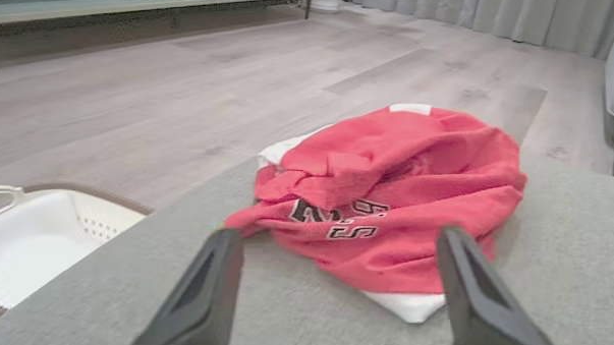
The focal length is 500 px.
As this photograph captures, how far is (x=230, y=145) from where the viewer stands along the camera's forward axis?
51.62 inches

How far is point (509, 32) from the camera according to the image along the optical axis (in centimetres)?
349.7

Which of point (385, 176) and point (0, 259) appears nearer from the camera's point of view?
point (385, 176)

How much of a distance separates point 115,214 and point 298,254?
20.01 inches

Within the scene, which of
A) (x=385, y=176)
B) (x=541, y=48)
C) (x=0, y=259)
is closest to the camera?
(x=385, y=176)

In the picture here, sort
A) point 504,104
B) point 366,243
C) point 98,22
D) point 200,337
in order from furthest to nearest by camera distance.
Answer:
1. point 98,22
2. point 504,104
3. point 366,243
4. point 200,337

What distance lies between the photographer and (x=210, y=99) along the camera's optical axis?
1608 millimetres

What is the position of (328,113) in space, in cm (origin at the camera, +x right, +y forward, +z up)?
(7.0, 162.2, 18.9)

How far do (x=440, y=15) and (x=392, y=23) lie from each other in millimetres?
605

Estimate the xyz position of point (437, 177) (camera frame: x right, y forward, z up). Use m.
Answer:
(0.078, 0.297, -0.003)

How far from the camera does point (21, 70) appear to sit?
1628 mm

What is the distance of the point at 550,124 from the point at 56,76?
171.0 centimetres

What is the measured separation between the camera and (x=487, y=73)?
8.003ft

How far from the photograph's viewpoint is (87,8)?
1.751 meters

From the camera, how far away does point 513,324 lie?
0.252 ft

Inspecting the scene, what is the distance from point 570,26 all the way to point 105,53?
2.967m

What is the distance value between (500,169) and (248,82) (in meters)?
1.541

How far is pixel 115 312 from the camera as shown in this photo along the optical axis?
0.812 ft

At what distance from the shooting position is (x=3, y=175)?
3.439 feet

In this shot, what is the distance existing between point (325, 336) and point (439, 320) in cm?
5.9

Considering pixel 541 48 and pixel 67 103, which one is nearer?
pixel 67 103

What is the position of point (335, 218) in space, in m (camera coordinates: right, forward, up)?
(0.016, 0.284, -0.026)

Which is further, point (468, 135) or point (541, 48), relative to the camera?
point (541, 48)
